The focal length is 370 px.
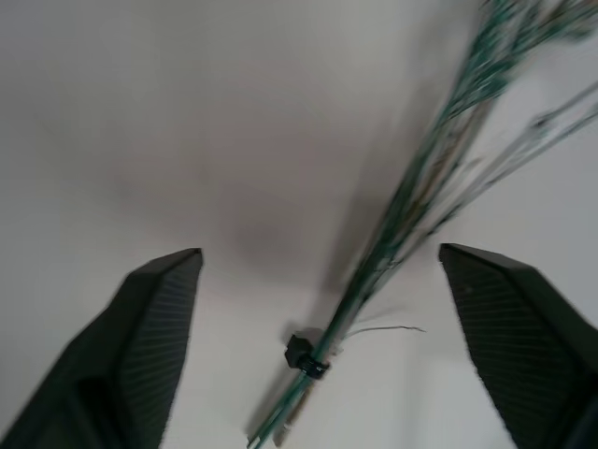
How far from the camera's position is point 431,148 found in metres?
0.098

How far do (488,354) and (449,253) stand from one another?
25 mm

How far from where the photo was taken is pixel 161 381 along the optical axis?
0.072 m

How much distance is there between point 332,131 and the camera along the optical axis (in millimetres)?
103

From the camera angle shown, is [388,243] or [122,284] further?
[388,243]

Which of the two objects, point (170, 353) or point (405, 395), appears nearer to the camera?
point (170, 353)

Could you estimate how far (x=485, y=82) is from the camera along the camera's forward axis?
91mm

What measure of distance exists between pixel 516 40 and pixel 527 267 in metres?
0.055

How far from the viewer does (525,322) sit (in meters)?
0.067

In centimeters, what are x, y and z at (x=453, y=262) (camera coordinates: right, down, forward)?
(4.0, 1.0, 9.3)

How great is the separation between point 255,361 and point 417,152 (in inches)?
3.17

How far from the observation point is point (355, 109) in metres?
0.101

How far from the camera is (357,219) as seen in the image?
0.351 ft

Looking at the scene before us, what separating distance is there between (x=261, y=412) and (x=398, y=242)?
7.2 cm

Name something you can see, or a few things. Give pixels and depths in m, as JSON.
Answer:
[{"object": "green stems", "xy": [391, 233], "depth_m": 0.103}]

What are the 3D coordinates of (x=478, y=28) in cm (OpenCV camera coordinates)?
(4.5, -4.8, 9.0)

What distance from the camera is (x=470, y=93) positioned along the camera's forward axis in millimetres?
92
